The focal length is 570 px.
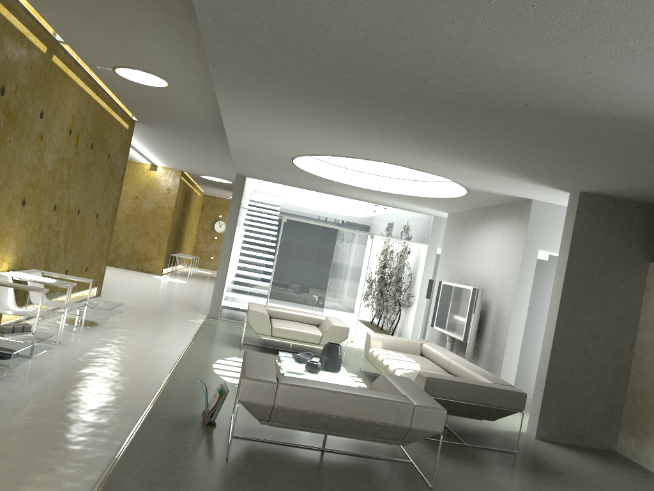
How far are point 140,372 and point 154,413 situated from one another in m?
1.28

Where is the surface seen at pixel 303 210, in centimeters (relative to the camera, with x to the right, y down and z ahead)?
(-44, -66, 1078)

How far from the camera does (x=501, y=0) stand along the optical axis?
245 centimetres

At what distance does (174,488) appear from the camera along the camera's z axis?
129 inches

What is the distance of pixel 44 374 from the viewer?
4988mm

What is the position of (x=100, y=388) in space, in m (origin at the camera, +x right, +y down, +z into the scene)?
(-1.96, 1.23, 4.89)

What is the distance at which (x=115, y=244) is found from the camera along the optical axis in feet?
56.5

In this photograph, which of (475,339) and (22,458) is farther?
(475,339)

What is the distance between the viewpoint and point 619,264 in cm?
619

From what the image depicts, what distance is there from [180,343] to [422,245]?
224 inches

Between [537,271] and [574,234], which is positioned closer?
[574,234]

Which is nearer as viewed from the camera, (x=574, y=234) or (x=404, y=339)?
(x=574, y=234)

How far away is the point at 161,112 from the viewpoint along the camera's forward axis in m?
9.22

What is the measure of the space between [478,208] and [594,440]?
388cm

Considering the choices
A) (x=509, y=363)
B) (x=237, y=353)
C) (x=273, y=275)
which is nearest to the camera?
(x=509, y=363)

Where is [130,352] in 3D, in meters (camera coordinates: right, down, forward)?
(-2.24, 1.22, 6.45)

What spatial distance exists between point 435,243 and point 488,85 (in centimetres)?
778

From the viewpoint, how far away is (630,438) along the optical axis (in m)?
6.01

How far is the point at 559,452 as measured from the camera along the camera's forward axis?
5675 millimetres

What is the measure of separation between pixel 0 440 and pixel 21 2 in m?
4.06

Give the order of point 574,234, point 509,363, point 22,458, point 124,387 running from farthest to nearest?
point 509,363 > point 574,234 > point 124,387 > point 22,458

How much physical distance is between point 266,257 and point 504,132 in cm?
685

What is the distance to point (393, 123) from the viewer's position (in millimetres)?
4815
